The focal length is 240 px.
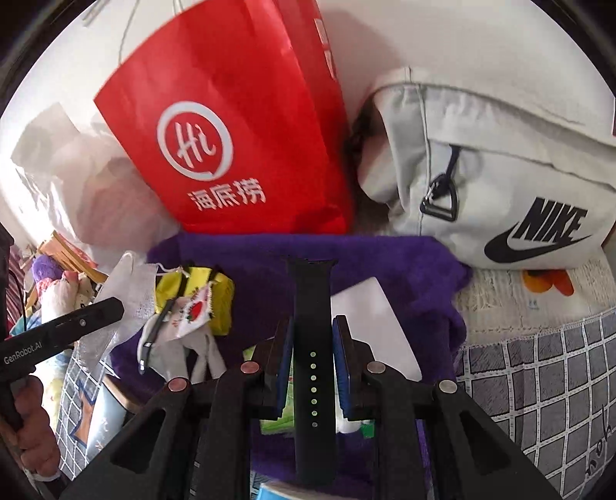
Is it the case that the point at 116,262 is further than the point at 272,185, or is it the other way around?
the point at 116,262

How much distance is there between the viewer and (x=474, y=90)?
104 mm

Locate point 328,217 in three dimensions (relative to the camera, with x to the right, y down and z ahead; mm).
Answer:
(15, -43, 223)

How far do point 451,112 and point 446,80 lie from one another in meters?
0.026

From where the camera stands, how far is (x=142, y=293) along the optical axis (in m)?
0.148

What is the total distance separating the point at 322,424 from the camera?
3.80 inches

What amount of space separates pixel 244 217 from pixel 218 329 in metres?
0.119

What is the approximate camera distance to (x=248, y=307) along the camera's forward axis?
235 millimetres

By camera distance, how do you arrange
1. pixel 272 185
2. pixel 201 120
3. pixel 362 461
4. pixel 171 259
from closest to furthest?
pixel 362 461
pixel 201 120
pixel 272 185
pixel 171 259

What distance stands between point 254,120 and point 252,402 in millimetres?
178

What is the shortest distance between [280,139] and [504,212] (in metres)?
0.188

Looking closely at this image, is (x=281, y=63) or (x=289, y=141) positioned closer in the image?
(x=281, y=63)

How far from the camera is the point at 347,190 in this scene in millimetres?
223

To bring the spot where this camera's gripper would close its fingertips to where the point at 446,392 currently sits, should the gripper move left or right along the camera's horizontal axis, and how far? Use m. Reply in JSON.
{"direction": "right", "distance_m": 0.045}

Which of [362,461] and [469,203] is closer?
[362,461]

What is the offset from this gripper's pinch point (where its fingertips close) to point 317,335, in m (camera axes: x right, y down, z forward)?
(0.001, 0.001, -0.011)

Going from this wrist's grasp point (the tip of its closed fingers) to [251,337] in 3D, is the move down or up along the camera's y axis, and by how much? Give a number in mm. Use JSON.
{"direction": "down", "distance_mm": 36}

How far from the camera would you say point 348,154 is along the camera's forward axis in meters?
0.220

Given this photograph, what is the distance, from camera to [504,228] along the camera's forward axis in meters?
0.148

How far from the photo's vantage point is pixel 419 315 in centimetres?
16.3

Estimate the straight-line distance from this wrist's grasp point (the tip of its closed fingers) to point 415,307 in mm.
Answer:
86

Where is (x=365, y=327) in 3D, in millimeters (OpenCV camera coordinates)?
(34, 43, 148)

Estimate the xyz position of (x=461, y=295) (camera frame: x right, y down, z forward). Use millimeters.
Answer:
(140, 32, 192)

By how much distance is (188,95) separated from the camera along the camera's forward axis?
0.442 feet

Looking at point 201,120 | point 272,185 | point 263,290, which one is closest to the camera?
point 201,120

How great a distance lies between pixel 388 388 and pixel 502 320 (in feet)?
0.581

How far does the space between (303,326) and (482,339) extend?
16.0cm
